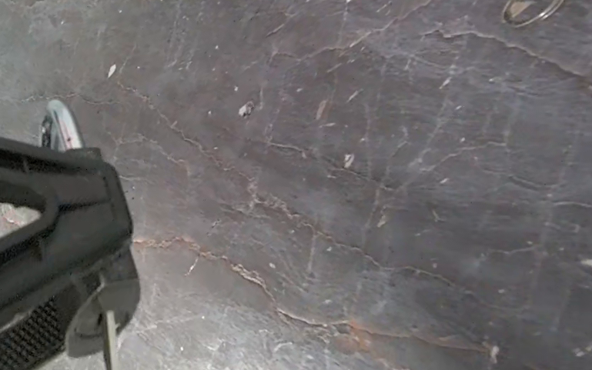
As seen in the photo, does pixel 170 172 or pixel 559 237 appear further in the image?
pixel 170 172

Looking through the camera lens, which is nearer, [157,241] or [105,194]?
[105,194]

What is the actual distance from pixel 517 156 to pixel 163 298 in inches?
5.24

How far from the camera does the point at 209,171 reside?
0.220 meters

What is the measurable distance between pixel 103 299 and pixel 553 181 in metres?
0.142

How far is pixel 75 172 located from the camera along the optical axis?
3.42 inches

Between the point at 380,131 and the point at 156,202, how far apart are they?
0.312 ft

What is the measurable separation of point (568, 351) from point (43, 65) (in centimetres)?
25.4

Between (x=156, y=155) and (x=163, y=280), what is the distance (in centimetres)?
5.3

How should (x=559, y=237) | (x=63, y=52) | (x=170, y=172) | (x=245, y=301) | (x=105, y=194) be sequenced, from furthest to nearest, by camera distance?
1. (x=63, y=52)
2. (x=170, y=172)
3. (x=245, y=301)
4. (x=559, y=237)
5. (x=105, y=194)

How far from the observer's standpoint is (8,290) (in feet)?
0.227

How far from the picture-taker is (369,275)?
0.192 meters

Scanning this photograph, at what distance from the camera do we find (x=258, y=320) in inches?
7.91

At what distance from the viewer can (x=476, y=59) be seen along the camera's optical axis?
0.643 ft

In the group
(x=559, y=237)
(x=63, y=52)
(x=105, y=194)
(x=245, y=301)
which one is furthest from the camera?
(x=63, y=52)

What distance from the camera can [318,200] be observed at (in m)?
0.203

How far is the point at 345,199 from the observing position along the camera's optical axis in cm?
20.0

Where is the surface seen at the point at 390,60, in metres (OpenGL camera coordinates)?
(0.031, 0.042, -0.204)

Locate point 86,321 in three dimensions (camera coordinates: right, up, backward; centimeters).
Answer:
(-3.9, -2.5, -9.3)

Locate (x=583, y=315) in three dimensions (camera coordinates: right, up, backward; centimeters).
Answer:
(7.3, -3.3, -17.5)

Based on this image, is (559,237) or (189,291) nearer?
(559,237)

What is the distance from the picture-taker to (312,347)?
0.193 m

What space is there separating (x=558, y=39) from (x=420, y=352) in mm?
99
